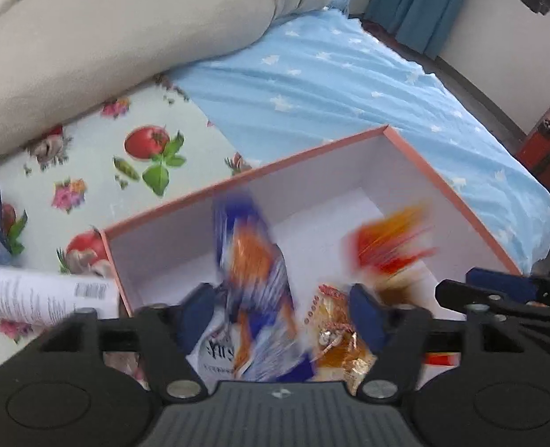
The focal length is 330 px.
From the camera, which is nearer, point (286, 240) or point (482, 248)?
point (482, 248)

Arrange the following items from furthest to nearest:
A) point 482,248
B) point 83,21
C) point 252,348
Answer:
point 83,21 > point 482,248 > point 252,348

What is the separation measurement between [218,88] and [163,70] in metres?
0.117

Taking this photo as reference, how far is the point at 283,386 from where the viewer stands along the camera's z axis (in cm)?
6.2

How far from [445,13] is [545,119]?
39.46 inches

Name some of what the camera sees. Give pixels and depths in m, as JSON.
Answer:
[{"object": "box", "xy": [402, 178], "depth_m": 0.384}]

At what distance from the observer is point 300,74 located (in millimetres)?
594

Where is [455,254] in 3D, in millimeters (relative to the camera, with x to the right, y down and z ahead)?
(215, 39, 354)

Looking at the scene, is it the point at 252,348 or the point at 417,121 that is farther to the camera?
the point at 417,121

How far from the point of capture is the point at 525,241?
46.0cm

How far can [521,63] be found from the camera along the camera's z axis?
4.717ft

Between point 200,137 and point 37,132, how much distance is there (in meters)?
0.271

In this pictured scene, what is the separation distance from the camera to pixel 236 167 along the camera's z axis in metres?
0.443

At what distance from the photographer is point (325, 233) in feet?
1.362

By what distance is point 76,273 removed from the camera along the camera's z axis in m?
0.333

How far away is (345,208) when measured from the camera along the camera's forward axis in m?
0.440

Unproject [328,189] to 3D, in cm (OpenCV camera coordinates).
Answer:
(6.7, -4.3, 41.2)

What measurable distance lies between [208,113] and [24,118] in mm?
298
